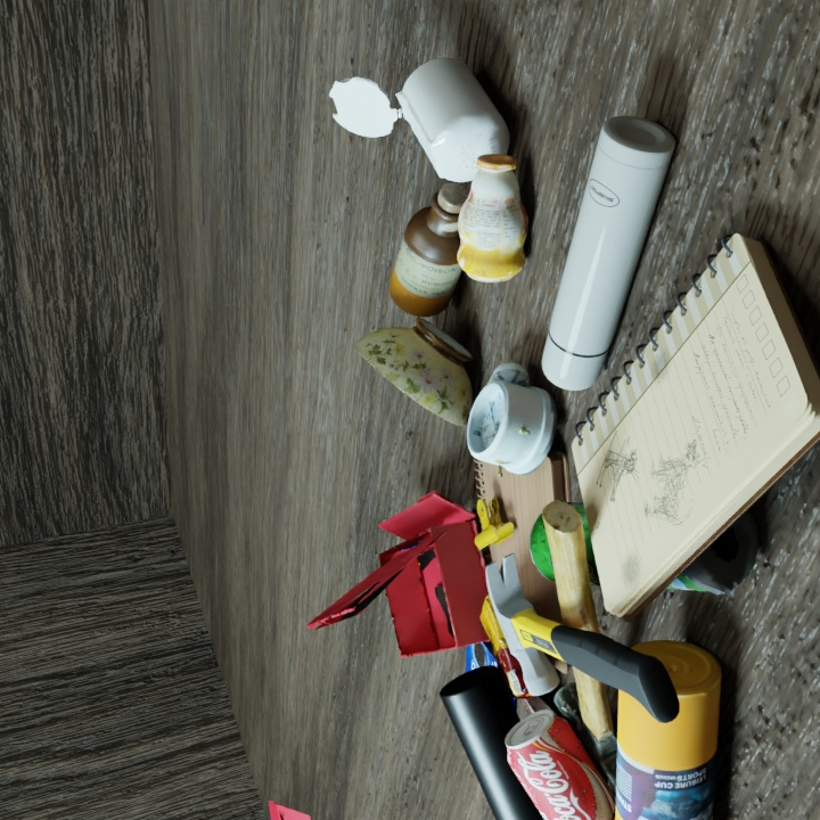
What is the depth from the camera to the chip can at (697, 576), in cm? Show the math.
Edges: (529, 543), (757, 555)
Physical span across the view ≈ 17.3 cm
Span in the image = √((757 − 529)² + (555 − 543)²) = 228 px
Focal length ≈ 1050 px
Depth = focal length × physical span ÷ span in the image = 1050 × 17.3 ÷ 228 = 79.7 cm
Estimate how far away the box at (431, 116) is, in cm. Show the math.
Edges: (356, 77), (506, 153)
Physical span across the view ≈ 15.6 cm
Span in the image = √((506 − 356)² + (153 − 77)²) = 168 px
Depth = focal length × physical span ÷ span in the image = 1050 × 15.6 ÷ 168 = 97.5 cm
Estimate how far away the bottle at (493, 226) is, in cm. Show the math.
Edges: (494, 154), (491, 283)
Physical span across the view ≈ 11.5 cm
Span in the image = √((494 − 491)² + (283 − 154)²) = 129 px
Depth = focal length × physical span ÷ span in the image = 1050 × 11.5 ÷ 129 = 93.6 cm
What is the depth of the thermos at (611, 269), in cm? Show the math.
Edges: (646, 119), (560, 389)
Physical span across the view ≈ 21.5 cm
Span in the image = √((646 − 560)² + (389 − 119)²) = 283 px
Depth = focal length × physical span ÷ span in the image = 1050 × 21.5 ÷ 283 = 79.8 cm
